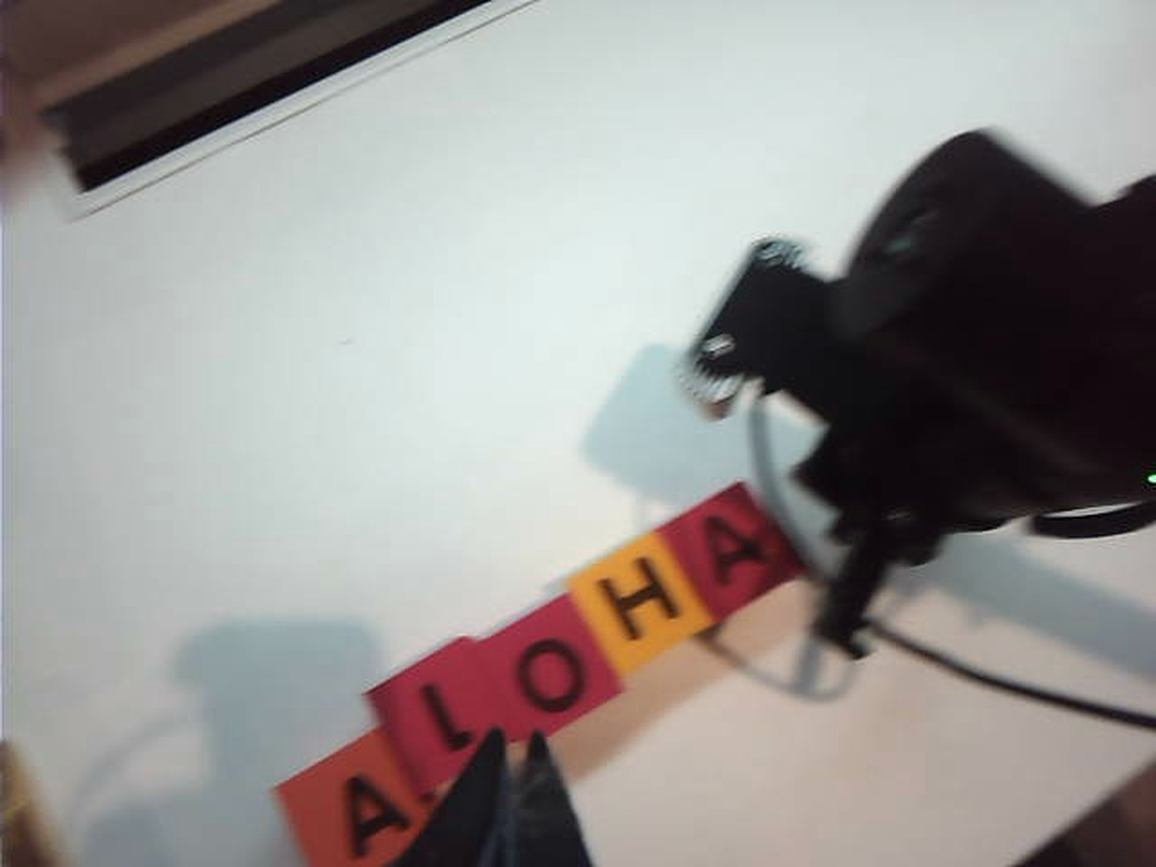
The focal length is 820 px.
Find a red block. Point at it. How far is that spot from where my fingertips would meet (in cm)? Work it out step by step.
Where the fingertips would meet: pixel (513, 764), depth ≈ 9.5 cm
Red block: pixel (736, 555), depth ≈ 38.3 cm
Ahead = object depth - fingertip depth = 38.3 - 9.5 = 28.8 cm
Right of the fingertips ≈ 7.6 cm
Down from the fingertips ≈ 1.8 cm
Straight-line distance = √(ahead² + right² + down²) = √(28.8² + 7.6² + 1.8²) = 29.8 cm
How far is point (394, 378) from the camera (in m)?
0.463
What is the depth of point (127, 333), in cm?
46.9
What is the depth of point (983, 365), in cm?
20.3
